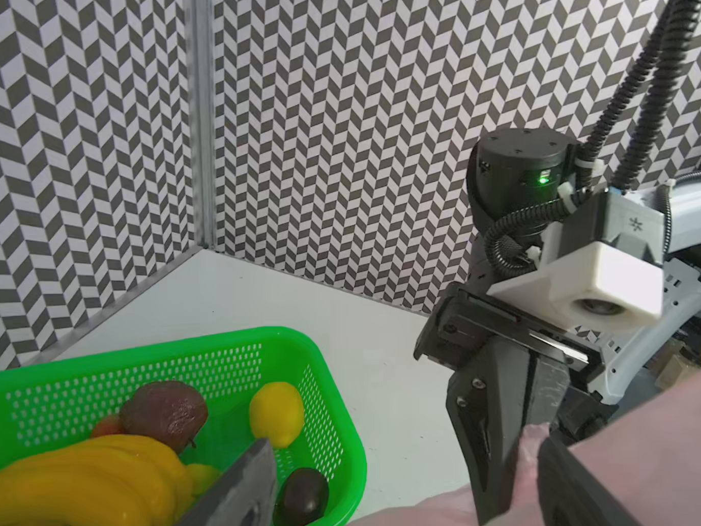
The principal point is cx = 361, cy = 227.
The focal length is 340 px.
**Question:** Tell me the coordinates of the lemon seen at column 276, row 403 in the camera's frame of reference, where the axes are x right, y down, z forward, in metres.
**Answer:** -0.156, 0.172, 0.431

